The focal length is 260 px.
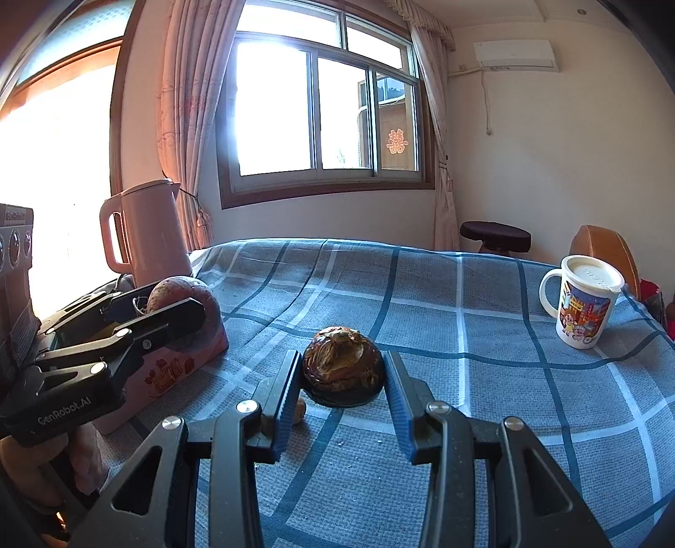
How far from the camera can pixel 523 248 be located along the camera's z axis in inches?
61.52

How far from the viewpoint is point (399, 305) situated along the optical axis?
0.354m

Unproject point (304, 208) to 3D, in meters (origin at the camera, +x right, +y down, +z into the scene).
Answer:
(-0.206, -0.471, 1.427)

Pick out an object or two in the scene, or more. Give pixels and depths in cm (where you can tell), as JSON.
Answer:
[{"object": "pink kettle", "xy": [147, 235], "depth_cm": 39.5}, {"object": "lidded cartoon mug", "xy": [584, 302]}]

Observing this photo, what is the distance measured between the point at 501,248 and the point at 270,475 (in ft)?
6.623

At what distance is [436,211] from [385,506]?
2.470 meters

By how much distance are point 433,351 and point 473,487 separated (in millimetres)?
229

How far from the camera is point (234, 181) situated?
1158mm

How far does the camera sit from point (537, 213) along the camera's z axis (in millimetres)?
1688

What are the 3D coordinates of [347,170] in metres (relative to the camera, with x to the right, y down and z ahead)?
(0.045, -0.811, 1.613)

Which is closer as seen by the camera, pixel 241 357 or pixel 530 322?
pixel 241 357

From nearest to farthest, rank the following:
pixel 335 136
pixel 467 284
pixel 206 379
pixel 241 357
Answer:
pixel 206 379 → pixel 241 357 → pixel 467 284 → pixel 335 136

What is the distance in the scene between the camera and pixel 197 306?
0.410ft

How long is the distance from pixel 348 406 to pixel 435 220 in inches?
96.87

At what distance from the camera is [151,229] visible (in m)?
0.396

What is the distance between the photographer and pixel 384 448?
0.162 m

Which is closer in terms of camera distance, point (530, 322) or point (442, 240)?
point (530, 322)

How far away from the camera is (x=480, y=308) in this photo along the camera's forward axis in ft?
1.075
